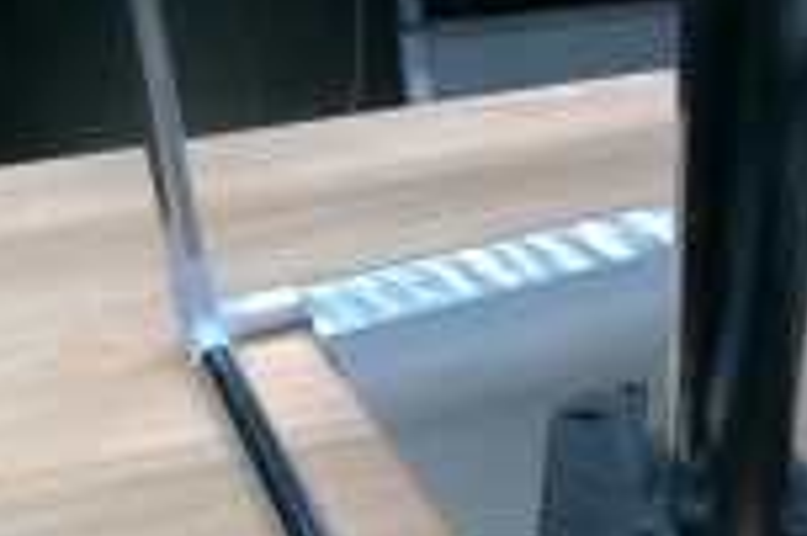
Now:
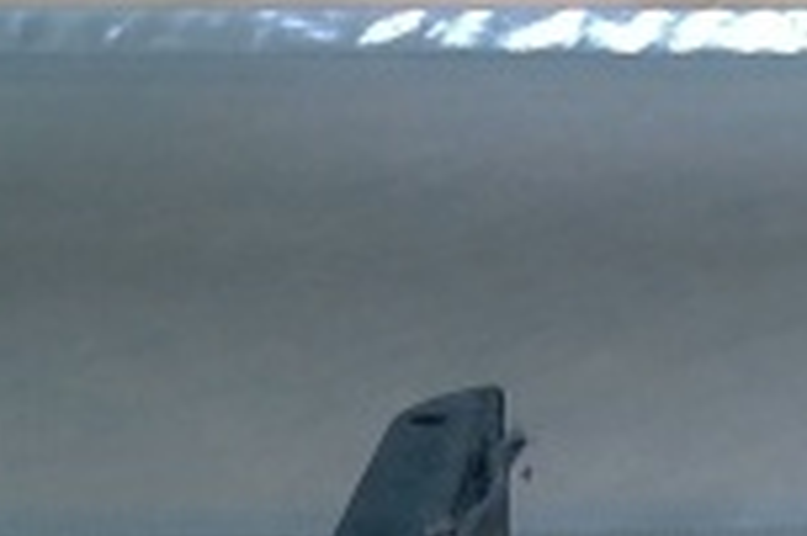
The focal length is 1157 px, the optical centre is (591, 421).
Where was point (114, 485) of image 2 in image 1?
out of view
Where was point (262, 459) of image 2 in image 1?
out of view
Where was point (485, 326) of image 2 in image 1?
out of view
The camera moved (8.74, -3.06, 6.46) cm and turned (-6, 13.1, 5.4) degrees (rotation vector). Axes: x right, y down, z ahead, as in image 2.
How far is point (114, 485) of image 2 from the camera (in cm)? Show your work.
Same point in image 1: out of view, so can't triangulate
Depth: about 20.9 cm
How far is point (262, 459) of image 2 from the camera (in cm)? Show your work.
Same point in image 1: out of view, so can't triangulate
Depth: about 21.5 cm
